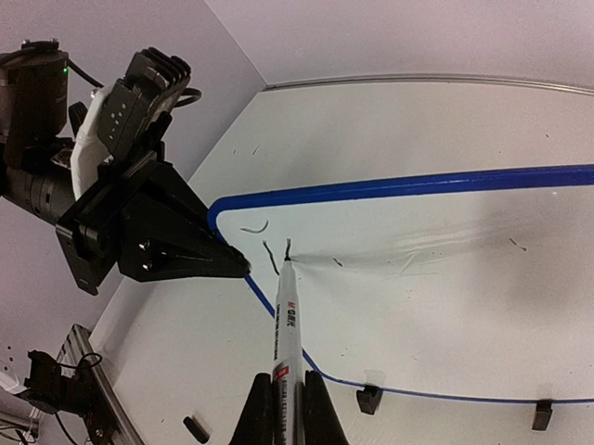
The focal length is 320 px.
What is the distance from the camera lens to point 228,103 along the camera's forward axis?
74.7cm

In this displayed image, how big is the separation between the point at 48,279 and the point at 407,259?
674 mm

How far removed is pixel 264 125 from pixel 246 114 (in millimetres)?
108

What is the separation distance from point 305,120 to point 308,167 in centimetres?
13.2

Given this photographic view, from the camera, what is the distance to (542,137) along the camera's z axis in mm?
303

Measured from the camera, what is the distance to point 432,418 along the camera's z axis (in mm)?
226

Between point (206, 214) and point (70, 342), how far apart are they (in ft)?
2.052

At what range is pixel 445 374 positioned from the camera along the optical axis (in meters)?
0.195

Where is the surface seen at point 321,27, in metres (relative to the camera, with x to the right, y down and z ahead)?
(0.063, -0.382, 0.539)

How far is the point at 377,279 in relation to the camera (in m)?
0.154

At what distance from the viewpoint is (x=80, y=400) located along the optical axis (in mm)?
399

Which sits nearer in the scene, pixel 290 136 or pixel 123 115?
pixel 123 115

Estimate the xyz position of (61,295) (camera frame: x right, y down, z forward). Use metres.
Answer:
(-0.478, 0.150, 0.545)

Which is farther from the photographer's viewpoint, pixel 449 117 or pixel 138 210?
pixel 449 117

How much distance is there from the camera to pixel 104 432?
373mm

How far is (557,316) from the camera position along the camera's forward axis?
0.387ft

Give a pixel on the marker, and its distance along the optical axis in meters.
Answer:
(286,315), 0.120 meters

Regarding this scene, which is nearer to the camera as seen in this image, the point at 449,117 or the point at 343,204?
the point at 343,204
